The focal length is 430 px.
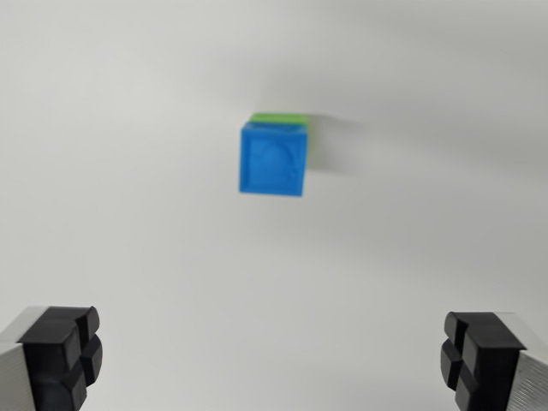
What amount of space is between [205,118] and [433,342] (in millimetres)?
372

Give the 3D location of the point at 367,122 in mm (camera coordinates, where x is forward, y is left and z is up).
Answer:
(452, -90, 87)

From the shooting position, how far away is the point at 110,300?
51.0 cm

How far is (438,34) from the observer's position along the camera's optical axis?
428 millimetres

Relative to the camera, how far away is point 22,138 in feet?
1.50

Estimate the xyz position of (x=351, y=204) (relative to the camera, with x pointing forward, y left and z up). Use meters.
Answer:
(0.476, -0.078, 0.003)

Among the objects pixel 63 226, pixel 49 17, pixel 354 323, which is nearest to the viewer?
pixel 49 17

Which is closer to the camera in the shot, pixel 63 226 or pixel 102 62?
pixel 102 62

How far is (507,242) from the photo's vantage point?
488 millimetres

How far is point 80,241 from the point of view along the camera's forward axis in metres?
0.49

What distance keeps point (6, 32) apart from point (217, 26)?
0.683ft

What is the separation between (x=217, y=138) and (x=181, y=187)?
0.07m

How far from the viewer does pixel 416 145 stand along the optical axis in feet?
1.50

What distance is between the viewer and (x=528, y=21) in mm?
424

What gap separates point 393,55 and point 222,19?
173mm

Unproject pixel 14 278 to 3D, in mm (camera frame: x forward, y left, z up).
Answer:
(502, 307, -83)

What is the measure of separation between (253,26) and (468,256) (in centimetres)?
34.0

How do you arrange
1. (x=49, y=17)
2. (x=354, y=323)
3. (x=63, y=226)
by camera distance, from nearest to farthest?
(x=49, y=17), (x=63, y=226), (x=354, y=323)

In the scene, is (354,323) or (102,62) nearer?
(102,62)

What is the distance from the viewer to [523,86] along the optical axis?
1.448 ft

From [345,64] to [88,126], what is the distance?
0.892 ft

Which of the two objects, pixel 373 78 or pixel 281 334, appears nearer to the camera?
pixel 373 78

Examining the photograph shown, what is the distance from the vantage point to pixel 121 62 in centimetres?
43.7
